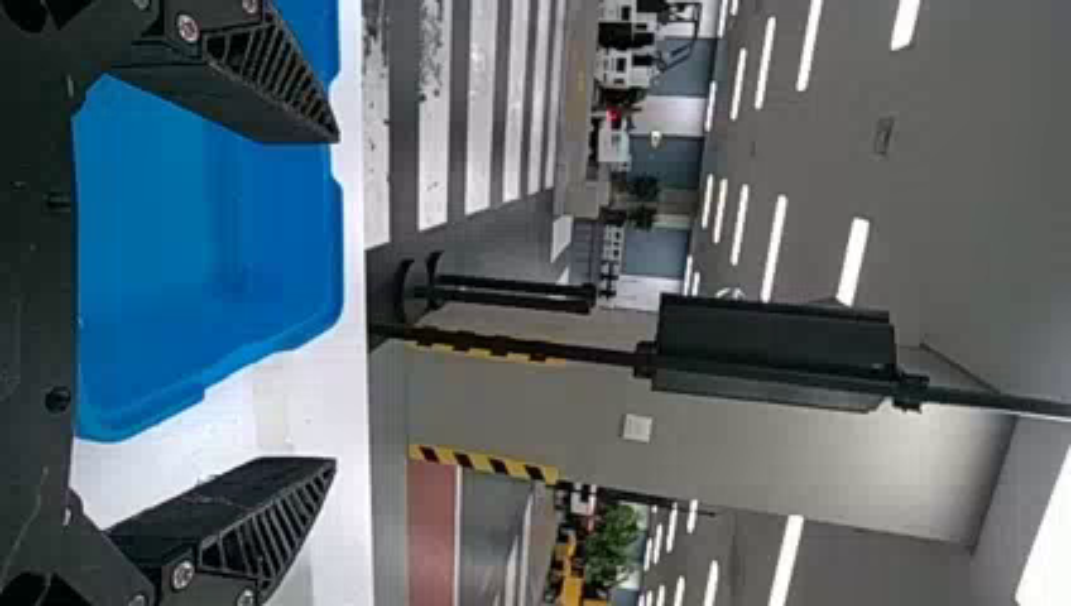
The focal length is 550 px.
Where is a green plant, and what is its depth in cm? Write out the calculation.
Location: (607, 569)
Edges: (587, 544), (627, 551)
Apparent span = √((627 − 587)² + (551 − 544)²) = 41 px
True span ≈ 75.3 cm
Distance from the camera = focal length × true span / apparent span = 550 × 75.3 / 41 = 1010.1 cm
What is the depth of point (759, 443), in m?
2.488
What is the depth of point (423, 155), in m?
2.680
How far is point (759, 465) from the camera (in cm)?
251.6
